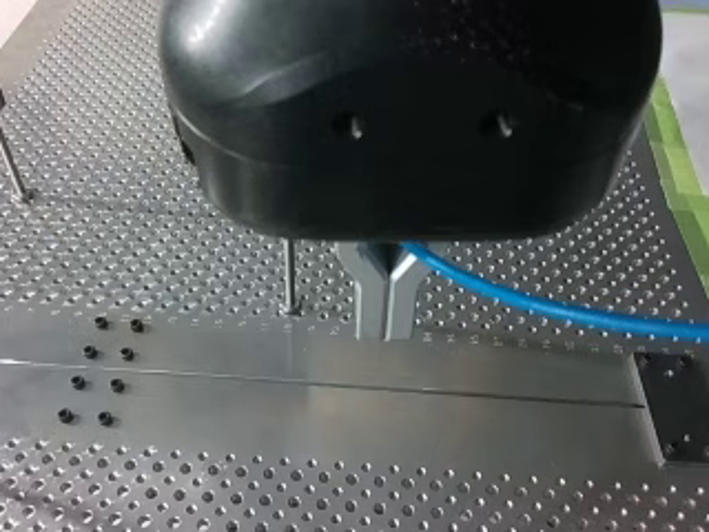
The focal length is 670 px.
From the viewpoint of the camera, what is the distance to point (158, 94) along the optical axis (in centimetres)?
80.9

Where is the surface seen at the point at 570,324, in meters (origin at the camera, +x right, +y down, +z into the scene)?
(0.188, 0.051, 0.594)

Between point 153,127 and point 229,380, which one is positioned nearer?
point 229,380

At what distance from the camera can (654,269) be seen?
647 mm

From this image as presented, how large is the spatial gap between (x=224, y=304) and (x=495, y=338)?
23.7 centimetres

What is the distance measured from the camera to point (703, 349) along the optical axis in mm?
584

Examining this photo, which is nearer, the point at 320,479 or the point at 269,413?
the point at 320,479

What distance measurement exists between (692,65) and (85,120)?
78.2 cm

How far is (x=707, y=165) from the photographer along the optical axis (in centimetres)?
77.7

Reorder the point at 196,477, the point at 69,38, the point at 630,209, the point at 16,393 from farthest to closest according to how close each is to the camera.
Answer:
1. the point at 69,38
2. the point at 630,209
3. the point at 16,393
4. the point at 196,477

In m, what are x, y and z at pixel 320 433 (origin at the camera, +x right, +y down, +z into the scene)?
(-0.026, 0.127, 0.507)

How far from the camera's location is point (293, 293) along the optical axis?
22.93 inches

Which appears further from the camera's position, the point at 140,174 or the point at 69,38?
the point at 69,38

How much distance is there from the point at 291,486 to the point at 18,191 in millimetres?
414

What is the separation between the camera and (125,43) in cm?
88.5

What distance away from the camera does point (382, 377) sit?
545 mm

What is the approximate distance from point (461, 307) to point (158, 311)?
0.267 m

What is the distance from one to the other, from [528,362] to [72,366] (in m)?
0.373

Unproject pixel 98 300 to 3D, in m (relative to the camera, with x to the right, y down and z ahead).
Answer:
(-0.225, 0.030, 0.586)

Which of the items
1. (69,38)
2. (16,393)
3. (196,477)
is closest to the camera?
(196,477)

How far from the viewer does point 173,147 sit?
2.430ft

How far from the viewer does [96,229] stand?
2.118 feet

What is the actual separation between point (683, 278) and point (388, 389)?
311 millimetres
